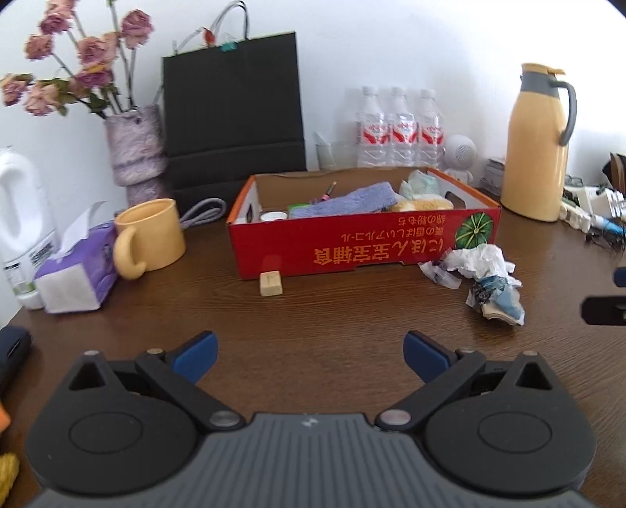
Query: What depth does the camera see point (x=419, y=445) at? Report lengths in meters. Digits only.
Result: 0.050
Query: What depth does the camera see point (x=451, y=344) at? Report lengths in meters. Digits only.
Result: 0.227
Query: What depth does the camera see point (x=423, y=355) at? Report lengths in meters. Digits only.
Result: 0.110
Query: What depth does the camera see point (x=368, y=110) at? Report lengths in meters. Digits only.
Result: 0.524
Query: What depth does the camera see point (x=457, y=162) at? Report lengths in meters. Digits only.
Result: 0.554
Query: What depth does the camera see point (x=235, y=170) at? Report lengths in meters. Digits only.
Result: 0.502
